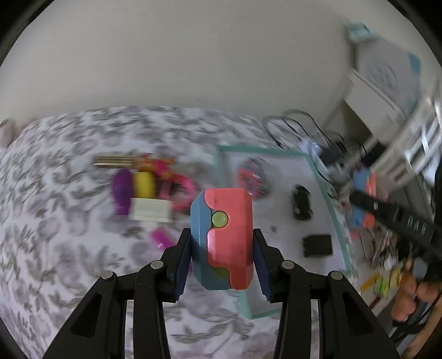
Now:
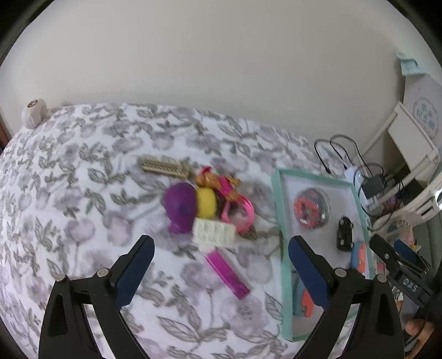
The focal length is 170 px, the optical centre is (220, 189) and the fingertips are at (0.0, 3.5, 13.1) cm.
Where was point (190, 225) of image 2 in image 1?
[129, 205]
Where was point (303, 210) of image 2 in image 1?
[244, 181]
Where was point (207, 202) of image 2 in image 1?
[144, 183]
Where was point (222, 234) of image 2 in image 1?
[158, 210]
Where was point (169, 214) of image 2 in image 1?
[116, 200]
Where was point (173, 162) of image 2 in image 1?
[120, 155]
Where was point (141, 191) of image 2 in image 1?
[95, 185]
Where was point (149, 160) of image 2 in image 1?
[100, 157]
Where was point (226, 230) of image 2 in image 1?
[161, 205]
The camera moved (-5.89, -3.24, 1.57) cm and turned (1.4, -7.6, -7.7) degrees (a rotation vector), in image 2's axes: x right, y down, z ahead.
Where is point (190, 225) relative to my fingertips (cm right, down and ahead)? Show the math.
In image 1: (129, 205)
Lens distortion: too large to triangulate
Estimated depth ≈ 21.6 cm
Right of the camera = (x - centre x) × depth / focal length = (190 - 220) × 21.6 / 170 = -3.8 cm
Down from the camera = (y - centre y) × depth / focal length = (225 - 189) × 21.6 / 170 = 4.6 cm
From the fingertips = (right, down, depth) - fingertips = (-3.8, 4.6, 21.6) - (0.0, 3.5, 13.1) = (-3.8, 1.1, 8.5) cm
Between the fingers? no
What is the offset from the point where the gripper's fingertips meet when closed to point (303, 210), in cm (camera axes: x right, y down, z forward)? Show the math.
In image 1: (244, 181)
Lens distortion: too large to triangulate
Estimated depth ≈ 25.3 cm
Right of the camera ≈ 13.6 cm
Down from the camera ≈ 3.3 cm
From the fingertips = (right, down, depth) - fingertips = (13.6, 3.3, 25.3) - (0.0, 3.5, 13.1) = (13.6, -0.2, 12.2) cm
Between the fingers? no
